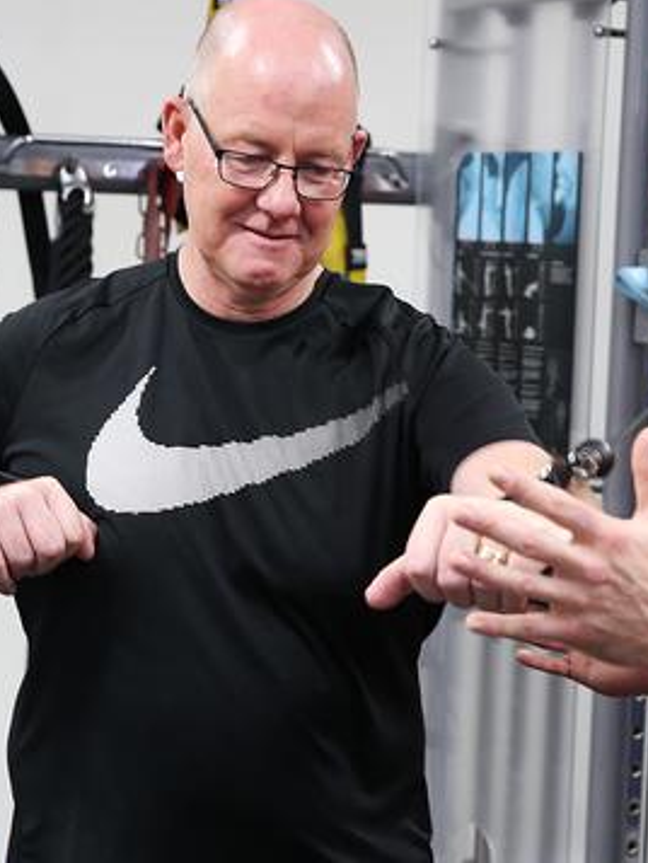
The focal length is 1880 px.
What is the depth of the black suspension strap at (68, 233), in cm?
267.4
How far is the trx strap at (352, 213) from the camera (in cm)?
269.1
